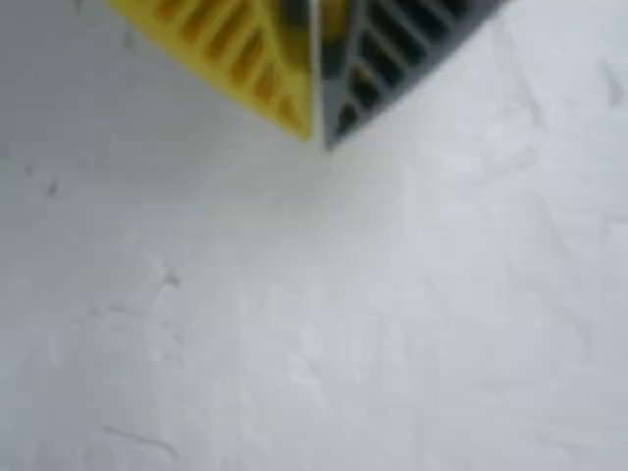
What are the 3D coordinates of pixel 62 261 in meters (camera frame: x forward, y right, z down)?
(0.150, -0.081, 0.011)

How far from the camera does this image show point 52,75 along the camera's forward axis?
0.144m

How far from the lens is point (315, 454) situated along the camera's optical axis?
142 millimetres

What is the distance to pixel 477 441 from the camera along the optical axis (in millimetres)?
142

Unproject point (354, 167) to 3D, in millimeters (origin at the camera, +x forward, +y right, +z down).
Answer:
(152, 17, -21)

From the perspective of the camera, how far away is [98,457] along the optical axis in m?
0.142

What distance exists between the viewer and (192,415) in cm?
14.4

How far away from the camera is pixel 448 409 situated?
14.3cm

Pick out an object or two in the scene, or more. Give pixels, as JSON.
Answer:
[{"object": "white mat", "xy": [295, 325]}]

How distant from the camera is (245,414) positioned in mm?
144

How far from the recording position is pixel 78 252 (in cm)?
15.0
